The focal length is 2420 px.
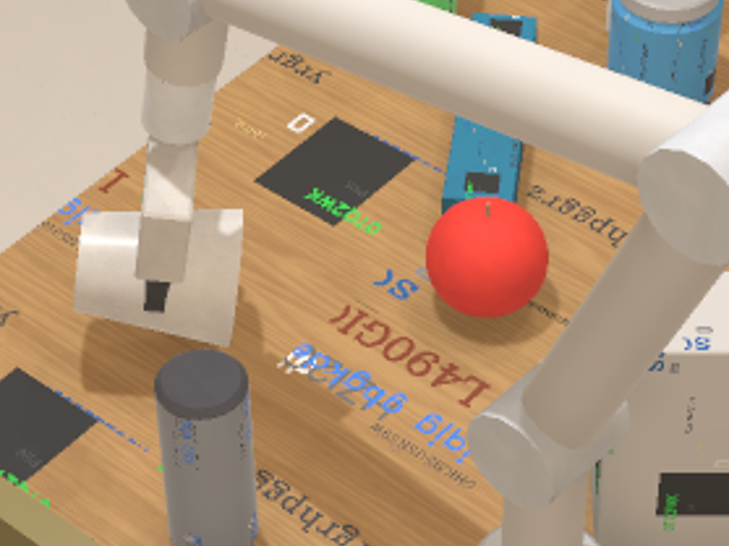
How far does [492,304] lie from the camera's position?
5.010 feet

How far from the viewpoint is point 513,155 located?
1.62m

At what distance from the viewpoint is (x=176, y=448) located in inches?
53.26

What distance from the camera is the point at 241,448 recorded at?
1.36m

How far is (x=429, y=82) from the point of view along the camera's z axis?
3.855 feet

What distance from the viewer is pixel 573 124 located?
1.11 m

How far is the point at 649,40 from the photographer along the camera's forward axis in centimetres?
165.0

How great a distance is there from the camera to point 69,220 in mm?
1635

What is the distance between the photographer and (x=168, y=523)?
4.667ft

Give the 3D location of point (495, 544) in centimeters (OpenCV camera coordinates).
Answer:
(7.4, 15.5, 138.6)
